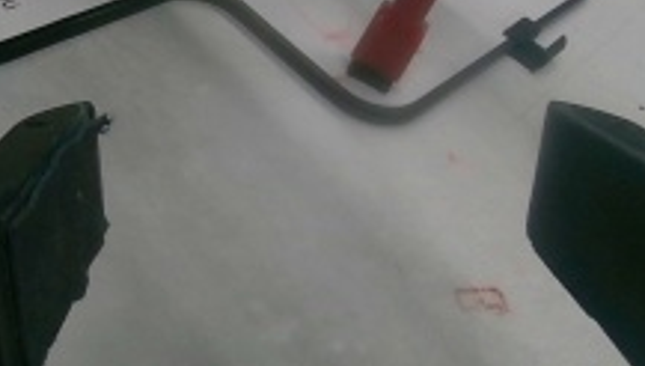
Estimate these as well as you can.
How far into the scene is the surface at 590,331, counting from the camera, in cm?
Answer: 17.6 centimeters
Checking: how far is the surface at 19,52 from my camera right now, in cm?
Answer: 17.2 centimeters
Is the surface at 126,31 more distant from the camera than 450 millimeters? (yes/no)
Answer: no
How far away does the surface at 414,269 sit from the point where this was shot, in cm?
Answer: 17.1 centimeters
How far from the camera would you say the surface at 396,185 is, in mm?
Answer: 186 millimeters
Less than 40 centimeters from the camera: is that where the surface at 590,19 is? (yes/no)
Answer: yes
